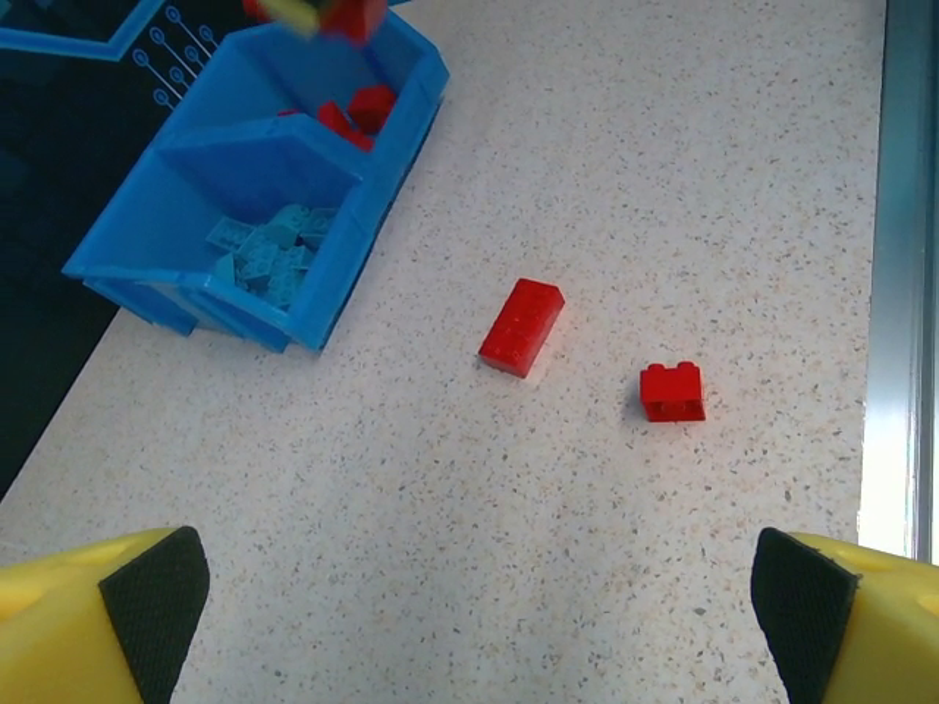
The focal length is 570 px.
Prompt: If the image were rotated 90 degrees counterclockwise, would the short red lego located at column 669, row 392 be below or above the long red lego located at column 520, row 330?
Response: above

Prompt: For a vector drawn from the long red lego located at column 520, row 330 to the short red lego located at column 669, row 392 in image coordinates, does its horizontal component point left or right?
Response: right

